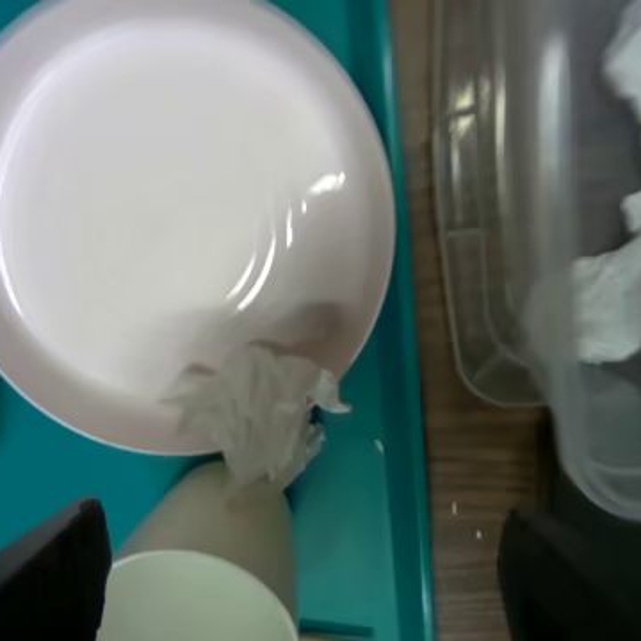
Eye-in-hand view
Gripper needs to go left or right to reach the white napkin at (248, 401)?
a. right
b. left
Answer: b
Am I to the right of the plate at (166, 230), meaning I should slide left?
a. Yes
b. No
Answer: a
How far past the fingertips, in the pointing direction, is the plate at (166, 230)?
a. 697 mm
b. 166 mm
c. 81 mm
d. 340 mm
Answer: b
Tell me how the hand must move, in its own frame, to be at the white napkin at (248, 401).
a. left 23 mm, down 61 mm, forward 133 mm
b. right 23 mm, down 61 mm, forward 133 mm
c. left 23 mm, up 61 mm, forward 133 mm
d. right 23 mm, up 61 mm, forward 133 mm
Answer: a
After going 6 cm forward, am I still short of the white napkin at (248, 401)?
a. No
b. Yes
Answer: b
